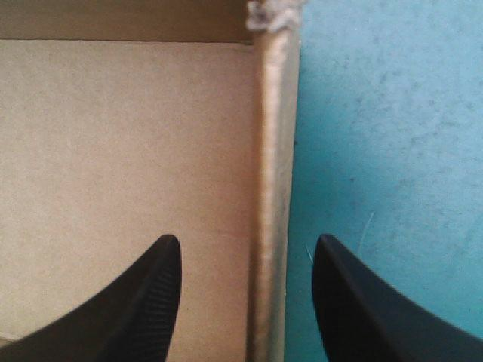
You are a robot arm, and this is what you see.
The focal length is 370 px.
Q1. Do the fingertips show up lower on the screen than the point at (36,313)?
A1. no

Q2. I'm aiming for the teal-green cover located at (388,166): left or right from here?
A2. right

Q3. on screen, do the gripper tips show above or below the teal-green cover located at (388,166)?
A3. below

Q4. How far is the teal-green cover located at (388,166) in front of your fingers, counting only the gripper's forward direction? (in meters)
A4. 0.055 meters

